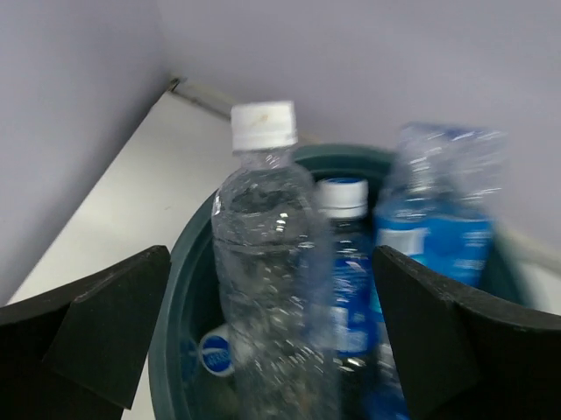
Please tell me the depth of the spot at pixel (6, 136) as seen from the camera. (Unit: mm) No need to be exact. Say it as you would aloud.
Three hundred ten millimetres

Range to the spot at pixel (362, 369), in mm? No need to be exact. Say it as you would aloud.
Two hundred thirty-three millimetres

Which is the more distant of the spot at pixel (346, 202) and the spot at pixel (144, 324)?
The spot at pixel (346, 202)

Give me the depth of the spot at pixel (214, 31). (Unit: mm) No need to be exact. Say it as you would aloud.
Four hundred twenty-one millimetres

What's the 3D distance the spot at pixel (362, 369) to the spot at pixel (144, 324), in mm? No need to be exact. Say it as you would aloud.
One hundred sixty-five millimetres

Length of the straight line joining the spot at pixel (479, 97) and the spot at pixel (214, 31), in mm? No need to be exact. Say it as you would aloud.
Three hundred sixteen millimetres

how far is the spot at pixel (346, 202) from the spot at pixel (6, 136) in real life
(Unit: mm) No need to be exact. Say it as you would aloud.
Three hundred fourteen millimetres

